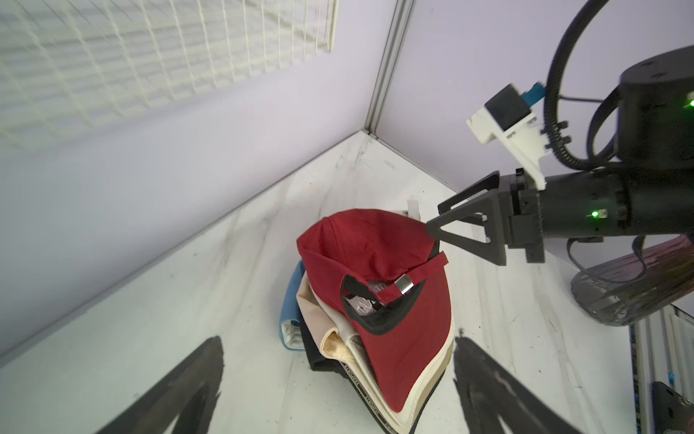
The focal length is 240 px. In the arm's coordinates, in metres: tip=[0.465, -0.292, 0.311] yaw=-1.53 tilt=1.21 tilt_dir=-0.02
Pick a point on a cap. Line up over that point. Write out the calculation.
Cap: at (364, 250)
Where the gripper would land: (304, 419)
Gap right in the picture ≈ 0.060 m
Gap up in the picture ≈ 0.167 m
Picture right, in the arm's axes = (cos(yaw), sin(yaw)) = (cos(-1.53), sin(-1.53)) = (0.041, -0.999)
Picture up, in the arm's axes = (-sin(yaw), cos(yaw)) = (0.999, 0.041)
Move = gap right · picture right + gap up · picture up = 0.060 · (0.041, -0.999) + 0.167 · (0.999, 0.041) = (0.169, -0.053) m
New position = tip + move = (0.465, -0.292) + (0.169, -0.053) = (0.634, -0.345) m
Length of the move = √(0.169² + (-0.053)²) = 0.177 m
Lined up before moving (within 0.02 m)? 0.177 ≥ 0.02, so no
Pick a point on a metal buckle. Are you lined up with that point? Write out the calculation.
Metal buckle: at (403, 284)
Where the gripper would land: (304, 419)
Gap right in the picture ≈ 0.111 m
Gap up in the picture ≈ 0.126 m
Picture right, in the arm's axes = (cos(yaw), sin(yaw)) = (cos(-1.53), sin(-1.53)) = (0.041, -0.999)
Picture up, in the arm's axes = (-sin(yaw), cos(yaw)) = (0.999, 0.041)
Move = gap right · picture right + gap up · picture up = 0.111 · (0.041, -0.999) + 0.126 · (0.999, 0.041) = (0.130, -0.106) m
New position = tip + move = (0.465, -0.292) + (0.130, -0.106) = (0.595, -0.398) m
Length of the move = √(0.130² + (-0.106)²) = 0.168 m
Lined up (within 0.02 m)? 0.168 ≥ 0.02, so no
